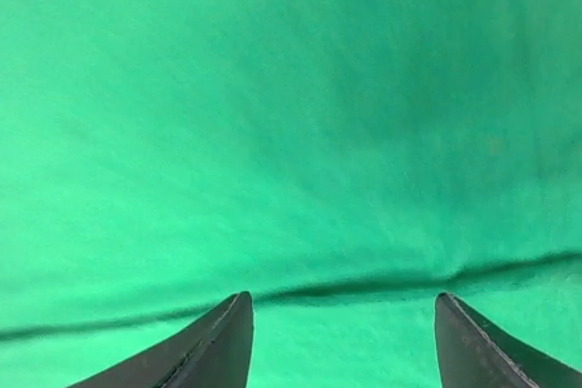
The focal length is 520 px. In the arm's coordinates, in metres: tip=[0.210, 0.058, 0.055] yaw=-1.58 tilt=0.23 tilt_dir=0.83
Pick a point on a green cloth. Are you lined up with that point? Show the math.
Green cloth: at (332, 117)
Going straight down, the gripper lands at: (367, 199)
Gap right in the picture ~ -0.011 m
Gap up in the picture ~ 0.032 m
Picture right, in the arm's axes = (cos(yaw), sin(yaw)) = (cos(-1.58), sin(-1.58)) = (-0.009, -1.000)
Picture up, in the arm's axes = (-sin(yaw), cos(yaw)) = (1.000, -0.009)
Move = gap right * picture right + gap up * picture up = -0.011 * (-0.009, -1.000) + 0.032 * (1.000, -0.009) = (0.032, 0.011) m
Goal = tip + move = (0.210, 0.058) + (0.032, 0.011) = (0.242, 0.069) m
Distance to move = sqrt(0.032**2 + 0.011**2) = 0.034 m
Lined up (within 0.02 m)? 0.034 >= 0.02, so no
